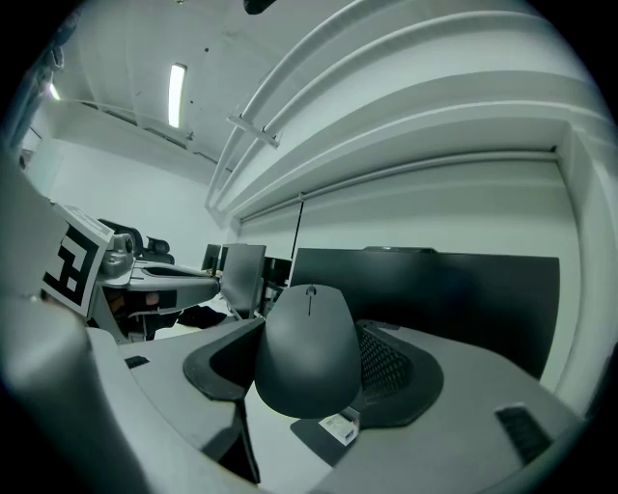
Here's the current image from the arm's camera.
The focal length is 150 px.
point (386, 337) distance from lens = 7 centimetres.
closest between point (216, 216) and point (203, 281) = Point (203, 281).
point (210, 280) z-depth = 15 centimetres.
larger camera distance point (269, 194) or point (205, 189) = Point (205, 189).
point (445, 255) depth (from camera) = 16 centimetres.
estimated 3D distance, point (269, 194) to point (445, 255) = 144 centimetres.
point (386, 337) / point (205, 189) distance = 369 centimetres.
